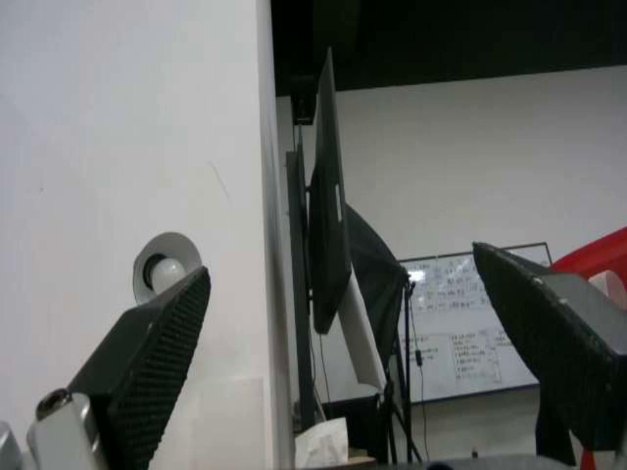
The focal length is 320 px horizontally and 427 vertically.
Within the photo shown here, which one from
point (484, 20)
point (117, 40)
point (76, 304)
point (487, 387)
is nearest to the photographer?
point (76, 304)

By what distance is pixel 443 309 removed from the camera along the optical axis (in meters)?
2.65

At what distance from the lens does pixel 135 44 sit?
3.345ft

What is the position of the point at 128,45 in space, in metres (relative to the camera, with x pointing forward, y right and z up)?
(1.017, -0.605, 0.477)

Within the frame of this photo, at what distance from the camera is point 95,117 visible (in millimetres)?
946

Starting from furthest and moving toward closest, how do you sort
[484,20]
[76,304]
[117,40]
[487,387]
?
[484,20] → [487,387] → [117,40] → [76,304]

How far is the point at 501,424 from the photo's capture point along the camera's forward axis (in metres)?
2.67

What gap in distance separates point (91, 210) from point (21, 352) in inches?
11.98

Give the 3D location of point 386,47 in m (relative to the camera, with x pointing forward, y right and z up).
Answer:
(3.249, 0.749, 1.489)

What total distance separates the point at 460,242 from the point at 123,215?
280.8 cm

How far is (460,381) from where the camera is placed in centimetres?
249.7

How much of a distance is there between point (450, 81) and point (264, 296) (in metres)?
3.46

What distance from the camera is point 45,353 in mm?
772

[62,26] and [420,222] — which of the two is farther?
[420,222]

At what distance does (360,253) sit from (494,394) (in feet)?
6.11

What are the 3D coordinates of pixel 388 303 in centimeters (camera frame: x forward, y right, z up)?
(143.0, 33.3, -21.2)

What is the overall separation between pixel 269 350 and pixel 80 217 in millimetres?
594

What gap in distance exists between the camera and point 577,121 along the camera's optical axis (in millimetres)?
3356

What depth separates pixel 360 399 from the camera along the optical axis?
2.53m

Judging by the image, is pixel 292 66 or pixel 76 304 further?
pixel 292 66

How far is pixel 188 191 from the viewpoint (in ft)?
2.94

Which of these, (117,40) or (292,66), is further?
(292,66)

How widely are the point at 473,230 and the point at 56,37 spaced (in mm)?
3083
